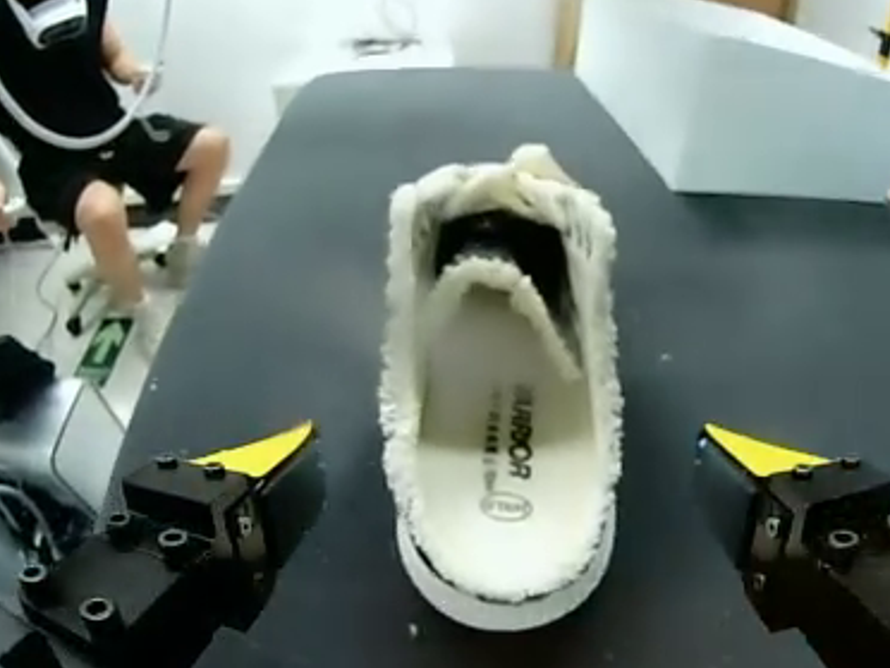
The shoe @ (x=501, y=386) is roughly three inches across.
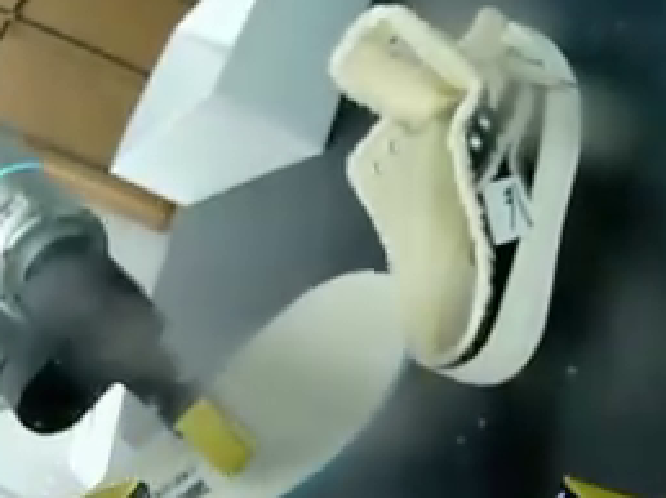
The cream fabric shoe @ (x=471, y=192) is roughly five inches across.
